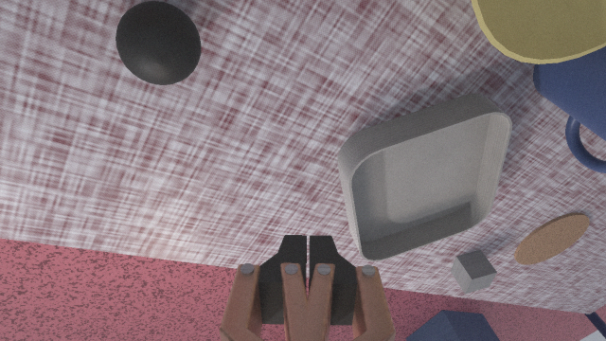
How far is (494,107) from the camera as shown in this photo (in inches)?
11.09

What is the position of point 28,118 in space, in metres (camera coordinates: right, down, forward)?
(-0.157, -0.030, 0.216)

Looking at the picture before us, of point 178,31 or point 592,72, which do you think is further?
point 592,72

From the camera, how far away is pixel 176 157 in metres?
0.261

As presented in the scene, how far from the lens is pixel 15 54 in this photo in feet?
0.633

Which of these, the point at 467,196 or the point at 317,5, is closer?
the point at 317,5

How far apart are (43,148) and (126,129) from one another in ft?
0.163

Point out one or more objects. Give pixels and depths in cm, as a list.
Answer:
- cube (472, 271): 44.9 cm
- coaster (551, 238): 49.4 cm
- tray (423, 175): 34.0 cm
- ball (158, 43): 17.1 cm

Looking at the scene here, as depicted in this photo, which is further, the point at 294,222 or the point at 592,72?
the point at 294,222

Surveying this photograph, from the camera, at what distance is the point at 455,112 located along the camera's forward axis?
281mm

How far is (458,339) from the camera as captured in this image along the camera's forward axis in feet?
7.252

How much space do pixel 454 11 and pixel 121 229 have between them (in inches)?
11.17

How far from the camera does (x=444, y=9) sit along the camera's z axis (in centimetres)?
24.0

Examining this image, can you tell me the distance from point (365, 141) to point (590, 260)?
0.541m

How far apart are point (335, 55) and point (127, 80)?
12.6 centimetres

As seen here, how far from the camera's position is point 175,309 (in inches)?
62.14

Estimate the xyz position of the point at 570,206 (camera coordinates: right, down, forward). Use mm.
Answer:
(325, 44, 459)

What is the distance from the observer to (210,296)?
1.586 m
